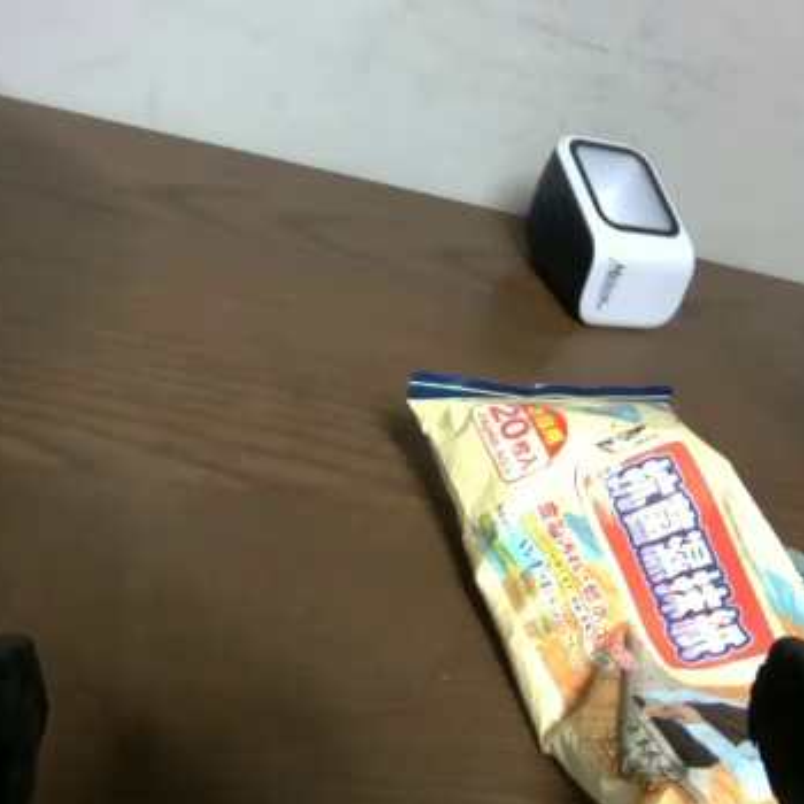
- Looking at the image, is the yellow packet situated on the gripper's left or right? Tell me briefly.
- My answer: right.
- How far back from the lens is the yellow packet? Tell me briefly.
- Close to 269mm.
